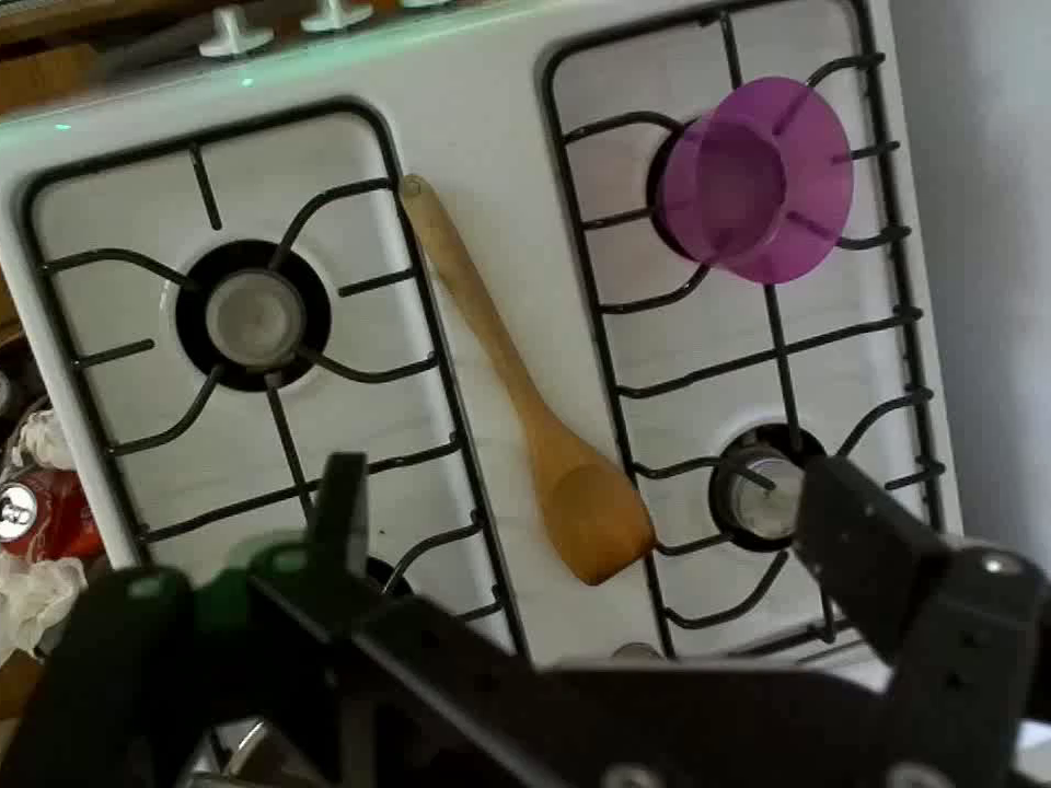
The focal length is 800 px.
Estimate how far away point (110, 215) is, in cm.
50.4
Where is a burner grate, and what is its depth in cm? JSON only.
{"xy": [900, 321], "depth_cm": 57.6}
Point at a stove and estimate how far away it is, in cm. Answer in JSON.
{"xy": [253, 346], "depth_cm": 52.6}
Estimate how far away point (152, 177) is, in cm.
50.3
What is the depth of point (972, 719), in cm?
7.8
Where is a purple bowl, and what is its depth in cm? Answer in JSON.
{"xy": [759, 173], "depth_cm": 53.2}
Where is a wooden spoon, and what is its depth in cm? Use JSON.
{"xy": [589, 499], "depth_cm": 55.1}
